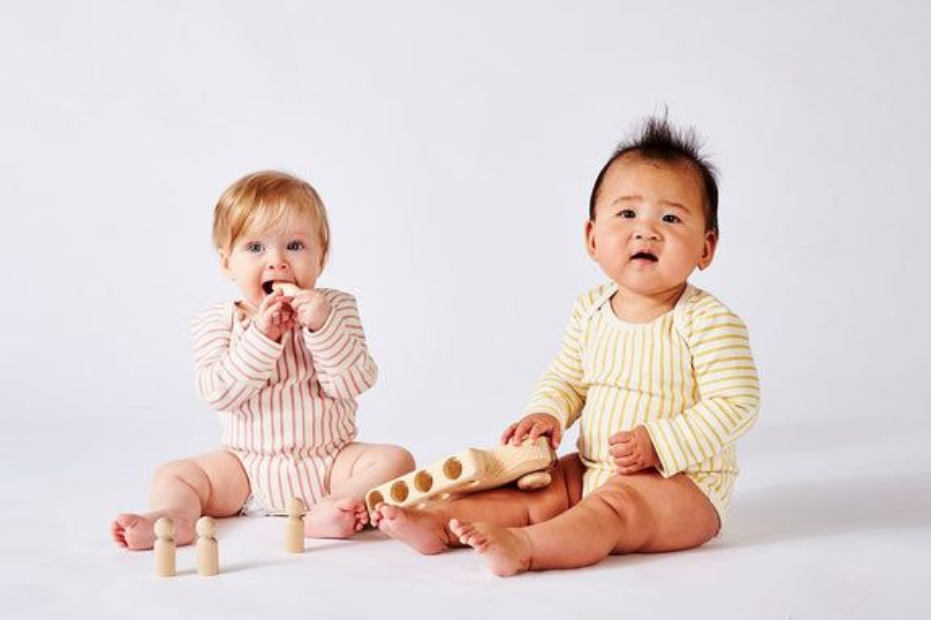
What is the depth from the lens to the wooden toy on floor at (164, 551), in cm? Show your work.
Opposite edges: (164, 517), (165, 577)
Actual span parallel to the image plane ≈ 10.0 cm
Span in pixels = √((165 − 164)² + (577 − 517)²) = 60 px
Focal length ≈ 1240 px
Depth = focal length × actual span ÷ span in pixels = 1240 × 10.0 ÷ 60 = 206.7 cm
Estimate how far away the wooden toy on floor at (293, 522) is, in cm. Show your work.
Opposite edges: (295, 497), (294, 553)
Actual span parallel to the image plane ≈ 10.3 cm
Span in pixels = √((295 − 294)² + (553 − 497)²) = 56 px
Depth = focal length × actual span ÷ span in pixels = 1240 × 10.3 ÷ 56 = 228.1 cm
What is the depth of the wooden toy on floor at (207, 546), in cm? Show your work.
Opposite edges: (205, 516), (208, 576)
Actual span parallel to the image plane ≈ 10.1 cm
Span in pixels = √((208 − 205)² + (576 − 516)²) = 60 px
Depth = focal length × actual span ÷ span in pixels = 1240 × 10.1 ÷ 60 = 208.7 cm
